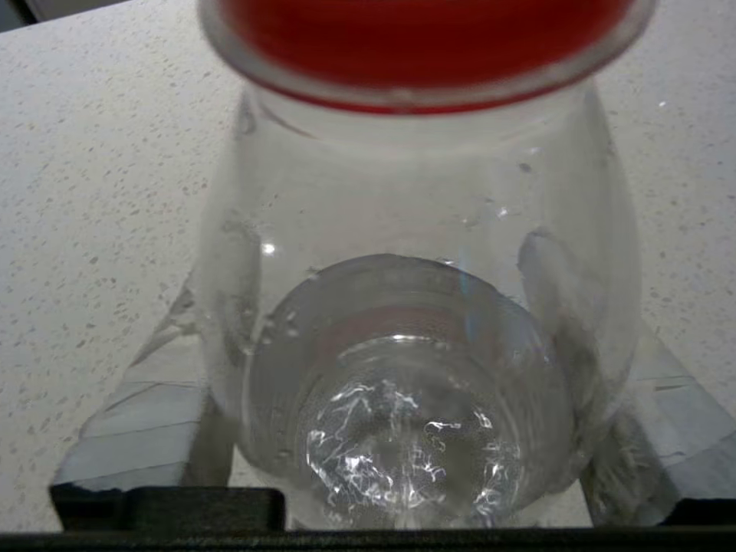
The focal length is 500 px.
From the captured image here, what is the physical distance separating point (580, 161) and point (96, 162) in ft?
0.907

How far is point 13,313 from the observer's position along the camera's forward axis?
23.7 cm

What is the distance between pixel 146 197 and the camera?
0.276m

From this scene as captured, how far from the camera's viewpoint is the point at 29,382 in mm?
218

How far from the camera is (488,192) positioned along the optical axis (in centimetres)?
25.5

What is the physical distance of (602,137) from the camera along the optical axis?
0.901 ft

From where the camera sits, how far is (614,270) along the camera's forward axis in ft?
0.779

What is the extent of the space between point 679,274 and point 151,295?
10.17 inches

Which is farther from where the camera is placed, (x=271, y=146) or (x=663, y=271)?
(x=271, y=146)

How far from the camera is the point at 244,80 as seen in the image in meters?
0.309

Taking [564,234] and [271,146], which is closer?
[564,234]

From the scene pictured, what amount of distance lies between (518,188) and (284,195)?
0.395 ft

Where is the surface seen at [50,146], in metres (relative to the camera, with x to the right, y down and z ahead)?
(-0.198, -0.081, 0.299)

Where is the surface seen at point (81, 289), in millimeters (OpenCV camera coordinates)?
(-145, 7, 244)

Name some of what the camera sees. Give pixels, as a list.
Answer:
- clear bottle (416, 306)

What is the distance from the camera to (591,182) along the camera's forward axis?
257 millimetres

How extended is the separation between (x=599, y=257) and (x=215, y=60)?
27.6 cm

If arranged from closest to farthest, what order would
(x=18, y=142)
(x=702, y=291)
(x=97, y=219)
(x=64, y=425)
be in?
(x=64, y=425) < (x=702, y=291) < (x=97, y=219) < (x=18, y=142)
